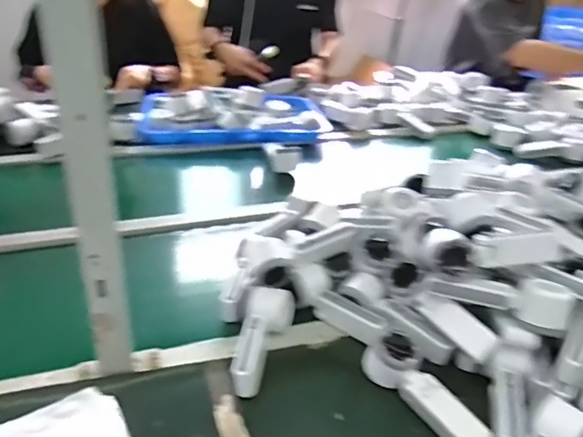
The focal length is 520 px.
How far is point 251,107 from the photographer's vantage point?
4.493 feet

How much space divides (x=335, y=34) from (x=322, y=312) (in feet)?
4.59

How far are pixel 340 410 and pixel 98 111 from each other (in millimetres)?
428

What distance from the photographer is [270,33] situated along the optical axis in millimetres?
1901

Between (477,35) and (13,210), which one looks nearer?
(13,210)

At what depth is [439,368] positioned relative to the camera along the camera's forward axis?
0.72 m

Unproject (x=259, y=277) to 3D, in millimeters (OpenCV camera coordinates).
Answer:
(-46, 83, 731)

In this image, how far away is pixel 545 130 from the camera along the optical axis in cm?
140.9

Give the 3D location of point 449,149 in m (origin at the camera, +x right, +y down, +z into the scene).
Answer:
(0.444, -0.195, 1.486)

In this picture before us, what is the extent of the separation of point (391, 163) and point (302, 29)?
30.47 inches

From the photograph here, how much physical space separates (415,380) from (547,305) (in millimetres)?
185

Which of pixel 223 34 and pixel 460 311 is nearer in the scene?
pixel 460 311

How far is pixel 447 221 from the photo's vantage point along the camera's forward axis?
74.1cm

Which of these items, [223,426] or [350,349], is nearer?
[223,426]

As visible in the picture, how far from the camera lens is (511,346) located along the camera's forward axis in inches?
25.97

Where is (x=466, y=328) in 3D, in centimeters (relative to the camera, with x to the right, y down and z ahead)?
(22.1, 13.9, 66.6)

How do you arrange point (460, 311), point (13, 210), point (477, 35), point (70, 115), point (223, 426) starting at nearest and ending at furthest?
point (70, 115)
point (223, 426)
point (460, 311)
point (13, 210)
point (477, 35)

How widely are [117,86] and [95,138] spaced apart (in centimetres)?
106.0

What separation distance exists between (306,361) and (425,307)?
175mm

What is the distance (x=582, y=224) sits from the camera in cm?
84.7

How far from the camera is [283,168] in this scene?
1165mm

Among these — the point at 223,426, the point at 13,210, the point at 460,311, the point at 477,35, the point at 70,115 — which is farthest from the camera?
the point at 477,35

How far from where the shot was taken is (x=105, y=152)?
0.50 m
